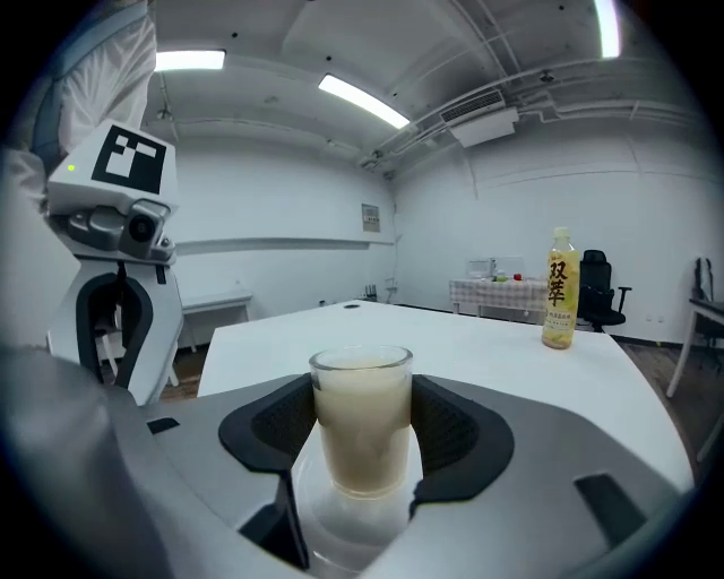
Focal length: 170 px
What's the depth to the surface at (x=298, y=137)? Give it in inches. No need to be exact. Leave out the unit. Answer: 78
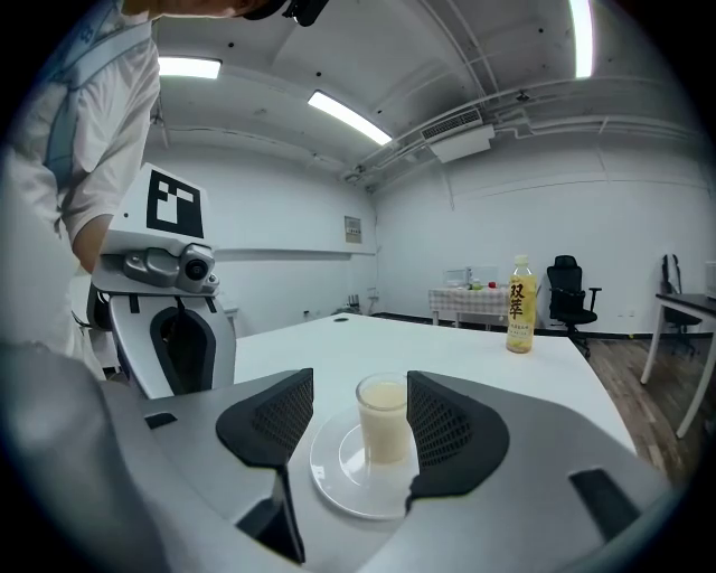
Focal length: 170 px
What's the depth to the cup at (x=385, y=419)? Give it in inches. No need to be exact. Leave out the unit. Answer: 4
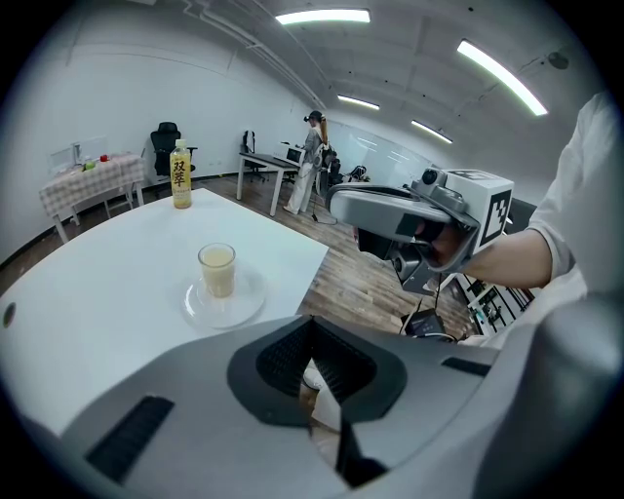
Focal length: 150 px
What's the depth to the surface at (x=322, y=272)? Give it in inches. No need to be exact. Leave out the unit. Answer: 57
